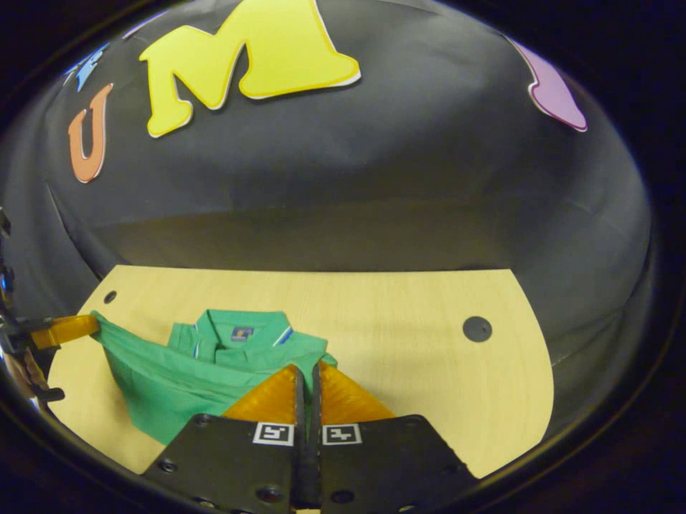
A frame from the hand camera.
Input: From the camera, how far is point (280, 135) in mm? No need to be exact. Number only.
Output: 236
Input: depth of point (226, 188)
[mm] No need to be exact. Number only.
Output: 290
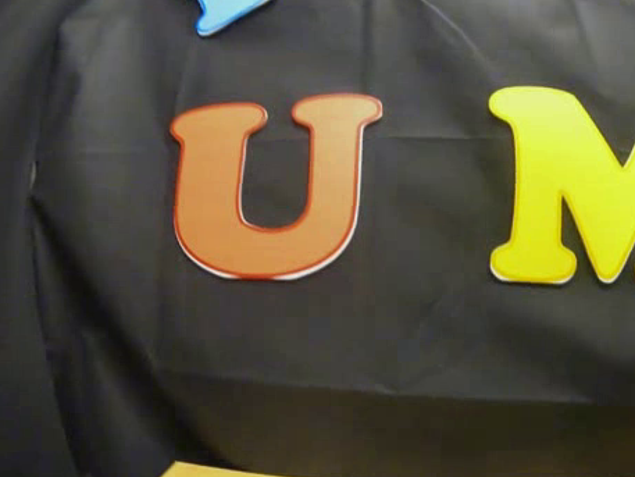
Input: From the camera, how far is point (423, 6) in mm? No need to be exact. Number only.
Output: 580
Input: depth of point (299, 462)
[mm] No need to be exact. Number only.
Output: 546
